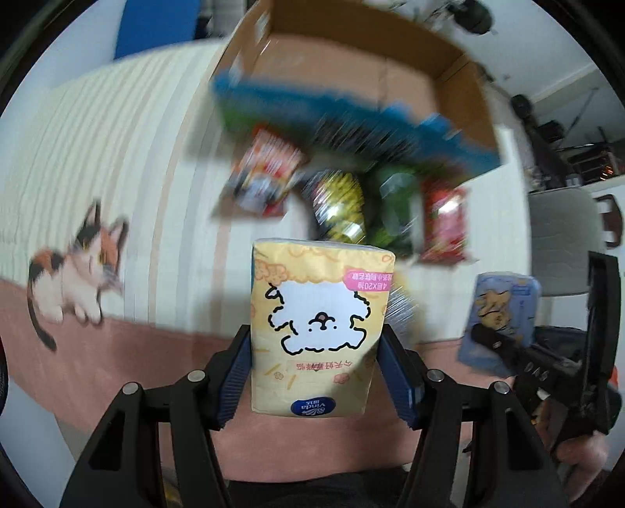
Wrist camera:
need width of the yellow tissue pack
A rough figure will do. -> 6 cm
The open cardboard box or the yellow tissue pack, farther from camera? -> the open cardboard box
